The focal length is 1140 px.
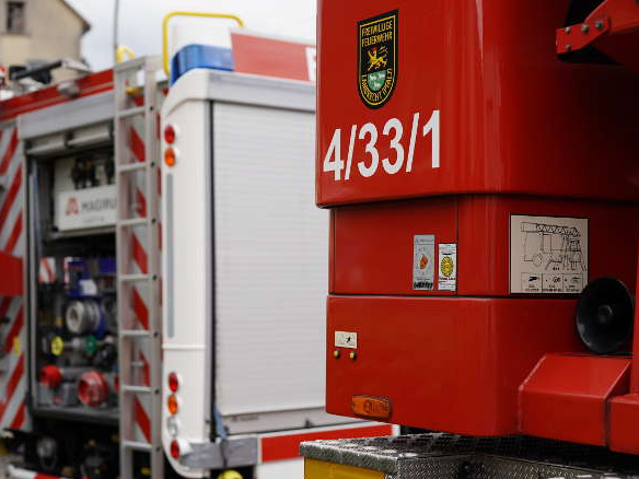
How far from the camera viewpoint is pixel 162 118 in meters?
6.23

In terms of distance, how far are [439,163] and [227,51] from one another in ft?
10.9

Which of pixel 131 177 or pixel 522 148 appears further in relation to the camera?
pixel 131 177

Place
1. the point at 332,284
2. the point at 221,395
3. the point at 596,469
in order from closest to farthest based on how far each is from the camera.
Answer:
the point at 596,469, the point at 332,284, the point at 221,395

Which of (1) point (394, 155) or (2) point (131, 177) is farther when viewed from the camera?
(2) point (131, 177)

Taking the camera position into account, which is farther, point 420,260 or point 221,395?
point 221,395

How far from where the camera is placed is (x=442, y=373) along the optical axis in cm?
313

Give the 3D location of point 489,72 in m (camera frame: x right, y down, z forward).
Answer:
(0.46, -0.45, 3.07)

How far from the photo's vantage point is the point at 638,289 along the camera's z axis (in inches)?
109

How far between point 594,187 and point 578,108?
22 cm

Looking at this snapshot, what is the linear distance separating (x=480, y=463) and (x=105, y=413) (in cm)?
417

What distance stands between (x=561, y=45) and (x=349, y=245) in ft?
3.03

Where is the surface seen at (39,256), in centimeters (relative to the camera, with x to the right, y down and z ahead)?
(-191, 12, 775)

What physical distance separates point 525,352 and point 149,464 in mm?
3986

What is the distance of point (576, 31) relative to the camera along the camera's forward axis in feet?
9.58

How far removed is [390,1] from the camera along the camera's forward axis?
3329 millimetres

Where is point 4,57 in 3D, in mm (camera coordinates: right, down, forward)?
(-11948, -6921, 42970)

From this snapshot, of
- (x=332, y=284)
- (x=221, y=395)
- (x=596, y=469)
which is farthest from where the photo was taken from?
(x=221, y=395)

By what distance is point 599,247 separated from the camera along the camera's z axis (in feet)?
10.7

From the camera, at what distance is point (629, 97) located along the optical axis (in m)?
3.25

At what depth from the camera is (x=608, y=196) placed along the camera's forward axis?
3.23 meters

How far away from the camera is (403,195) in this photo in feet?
10.6

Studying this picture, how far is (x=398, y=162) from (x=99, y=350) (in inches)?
178
